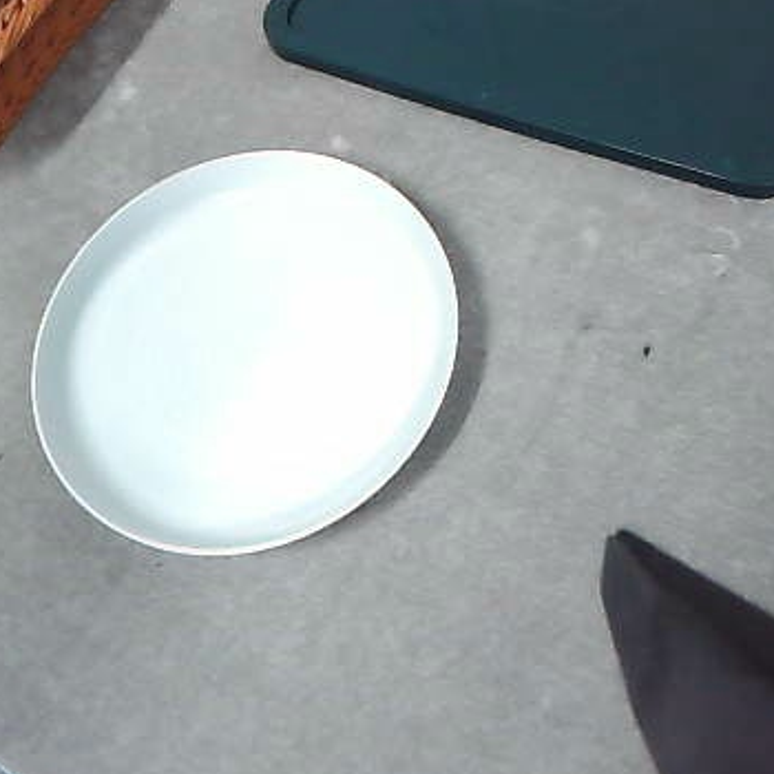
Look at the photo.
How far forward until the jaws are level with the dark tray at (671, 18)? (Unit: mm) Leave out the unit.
360

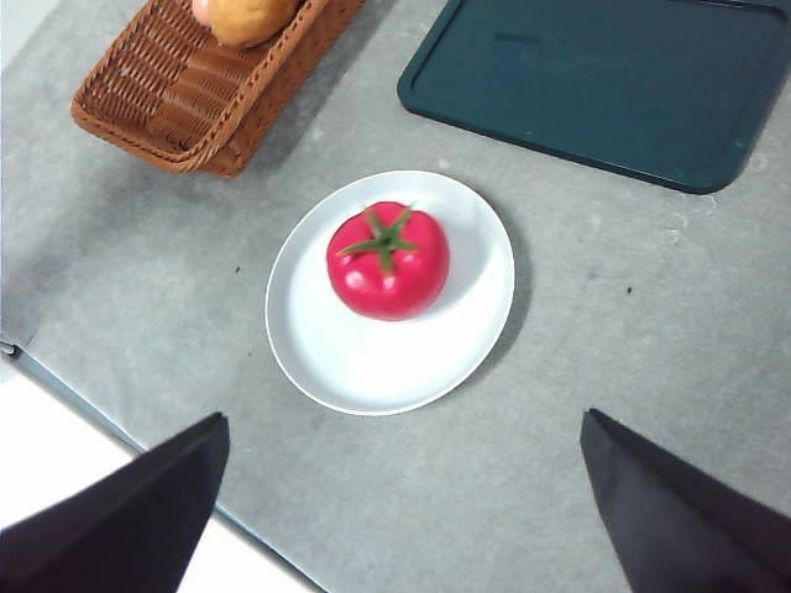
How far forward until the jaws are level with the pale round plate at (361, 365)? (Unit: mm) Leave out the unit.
242

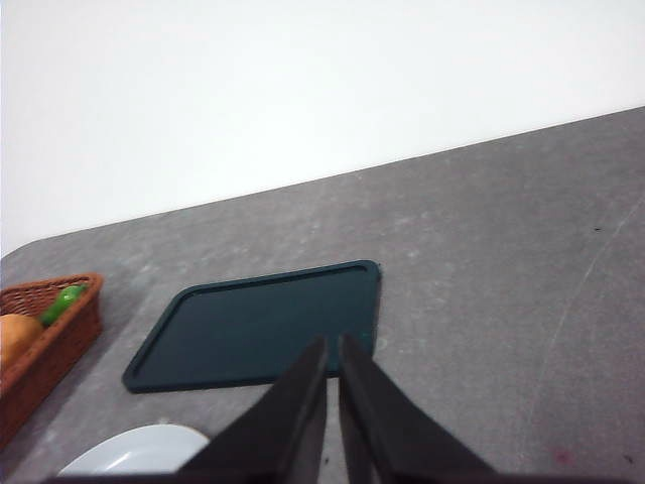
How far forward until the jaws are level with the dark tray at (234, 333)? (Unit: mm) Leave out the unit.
317

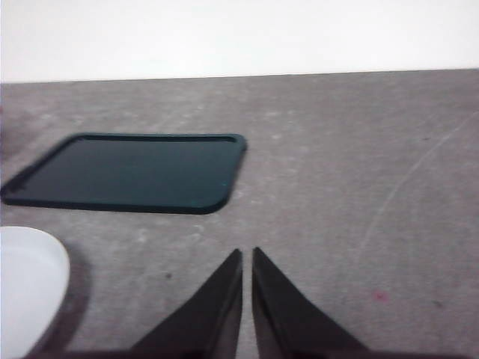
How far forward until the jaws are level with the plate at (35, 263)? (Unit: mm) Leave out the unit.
137

